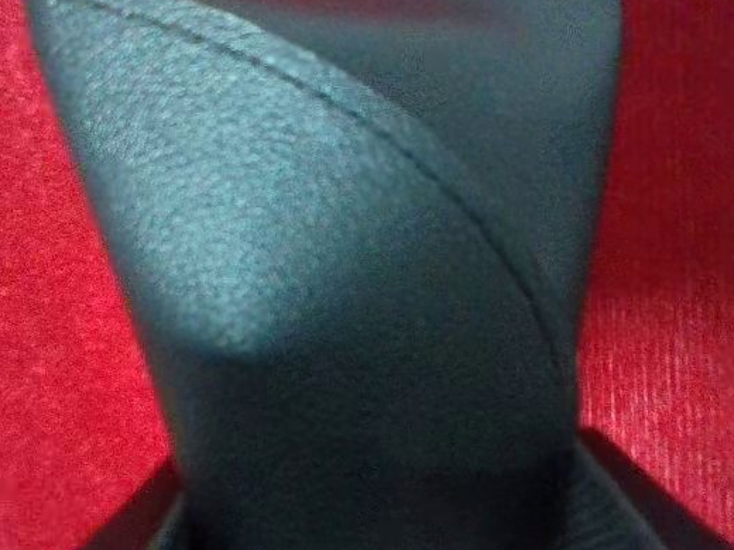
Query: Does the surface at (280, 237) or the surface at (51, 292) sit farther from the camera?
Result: the surface at (51, 292)
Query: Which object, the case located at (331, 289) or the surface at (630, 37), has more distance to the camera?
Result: the surface at (630, 37)
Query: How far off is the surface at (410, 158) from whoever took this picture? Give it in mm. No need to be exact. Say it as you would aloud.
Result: eighty-eight millimetres
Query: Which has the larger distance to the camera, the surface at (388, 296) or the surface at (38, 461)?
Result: the surface at (38, 461)
